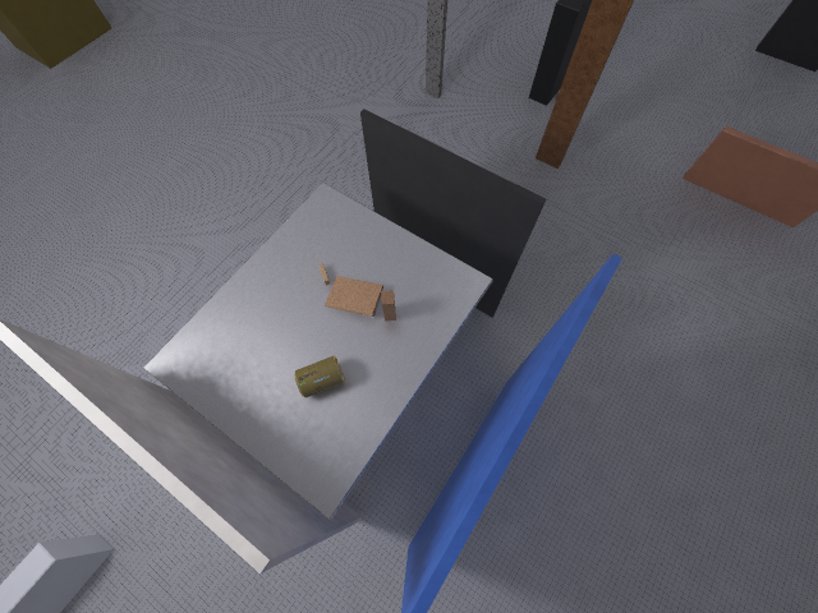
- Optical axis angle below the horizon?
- 66 degrees
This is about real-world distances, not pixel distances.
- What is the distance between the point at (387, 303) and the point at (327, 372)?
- 0.226 m
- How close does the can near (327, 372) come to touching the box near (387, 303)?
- 0.166 m
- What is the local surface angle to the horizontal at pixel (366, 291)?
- 8 degrees
